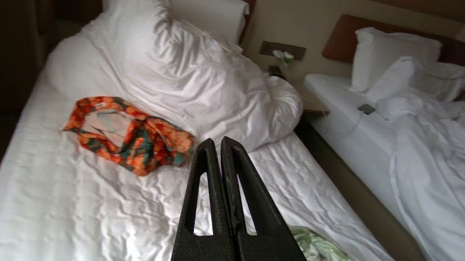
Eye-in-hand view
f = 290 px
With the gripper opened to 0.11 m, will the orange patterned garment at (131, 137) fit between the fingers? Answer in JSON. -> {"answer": false}
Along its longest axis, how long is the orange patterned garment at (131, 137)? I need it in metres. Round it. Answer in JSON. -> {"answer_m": 0.44}
